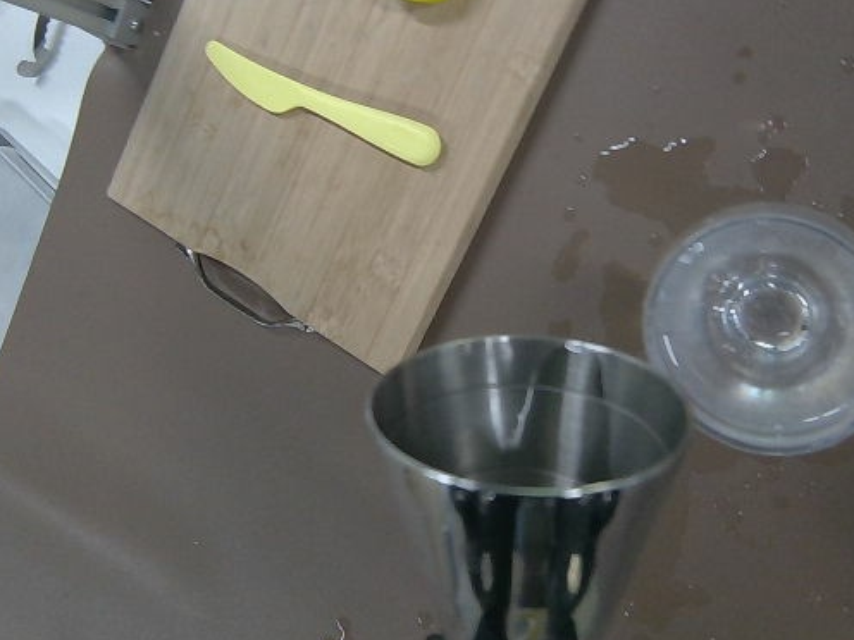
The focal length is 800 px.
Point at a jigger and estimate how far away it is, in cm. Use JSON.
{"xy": [532, 448], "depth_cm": 18.1}
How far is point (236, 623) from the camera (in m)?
0.50
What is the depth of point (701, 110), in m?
0.40
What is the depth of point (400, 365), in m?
0.18
